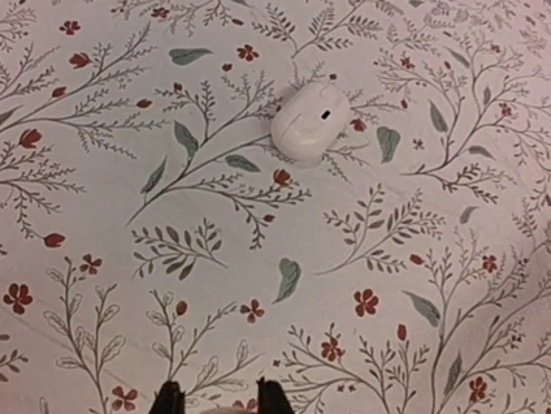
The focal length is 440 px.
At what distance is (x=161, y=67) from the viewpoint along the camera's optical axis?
300 millimetres

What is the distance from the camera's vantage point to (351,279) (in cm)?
26.1

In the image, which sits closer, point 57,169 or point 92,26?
point 57,169

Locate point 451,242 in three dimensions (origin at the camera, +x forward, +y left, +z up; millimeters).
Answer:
(290, -121, -26)

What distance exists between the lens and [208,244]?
251mm

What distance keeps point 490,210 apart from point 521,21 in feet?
1.02

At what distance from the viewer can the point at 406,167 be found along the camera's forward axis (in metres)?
0.31

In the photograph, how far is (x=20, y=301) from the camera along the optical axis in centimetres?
20.9

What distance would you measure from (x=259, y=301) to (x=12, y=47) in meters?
0.26

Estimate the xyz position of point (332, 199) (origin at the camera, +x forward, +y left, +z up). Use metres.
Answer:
(0.282, -0.036, 0.004)

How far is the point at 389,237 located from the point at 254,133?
0.367 feet

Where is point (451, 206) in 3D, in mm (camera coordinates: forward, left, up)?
(303, -127, -1)

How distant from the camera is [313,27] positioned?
35.5 cm

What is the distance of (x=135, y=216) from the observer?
0.810 feet

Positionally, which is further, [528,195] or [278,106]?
[528,195]

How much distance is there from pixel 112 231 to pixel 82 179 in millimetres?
40

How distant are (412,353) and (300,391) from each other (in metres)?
0.07

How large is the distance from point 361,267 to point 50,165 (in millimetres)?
201

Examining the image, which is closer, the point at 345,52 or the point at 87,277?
the point at 87,277

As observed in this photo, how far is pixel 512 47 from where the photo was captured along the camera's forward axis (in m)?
0.42

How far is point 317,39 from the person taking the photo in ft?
1.15

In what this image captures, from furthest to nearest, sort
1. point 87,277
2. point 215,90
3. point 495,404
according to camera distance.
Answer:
1. point 215,90
2. point 495,404
3. point 87,277

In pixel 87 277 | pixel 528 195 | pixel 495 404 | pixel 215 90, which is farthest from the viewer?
pixel 528 195
